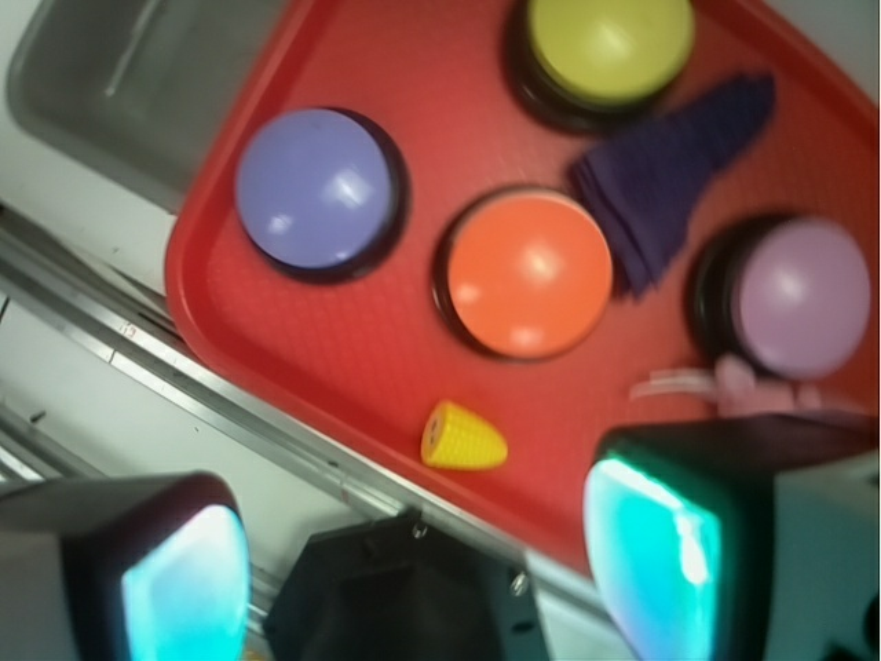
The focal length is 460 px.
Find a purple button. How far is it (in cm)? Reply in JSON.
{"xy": [317, 189], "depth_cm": 20.3}
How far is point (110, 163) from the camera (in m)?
0.251
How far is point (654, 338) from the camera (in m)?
0.227
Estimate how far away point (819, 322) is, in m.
0.187
